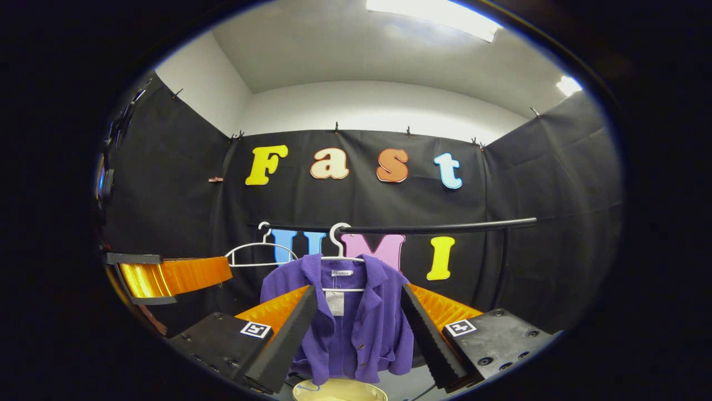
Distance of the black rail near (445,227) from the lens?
0.297 m
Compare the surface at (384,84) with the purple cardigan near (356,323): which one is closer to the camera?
the purple cardigan near (356,323)
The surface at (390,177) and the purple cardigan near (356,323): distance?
0.884 m
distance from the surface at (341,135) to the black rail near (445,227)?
1.057 m
